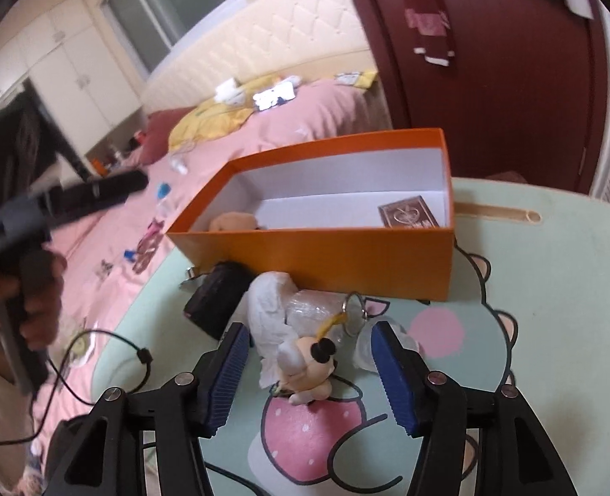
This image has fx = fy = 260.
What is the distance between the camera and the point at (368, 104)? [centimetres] Roughly 72.9 centimetres from the viewpoint.
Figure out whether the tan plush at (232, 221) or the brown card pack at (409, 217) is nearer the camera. The brown card pack is nearer the lens.
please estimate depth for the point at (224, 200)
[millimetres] 293 millimetres from the camera.
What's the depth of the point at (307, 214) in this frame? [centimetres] 27.4 centimetres.
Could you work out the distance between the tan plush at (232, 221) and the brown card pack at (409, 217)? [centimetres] Best guess: 17.0 centimetres.
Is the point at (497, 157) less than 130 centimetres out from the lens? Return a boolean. True
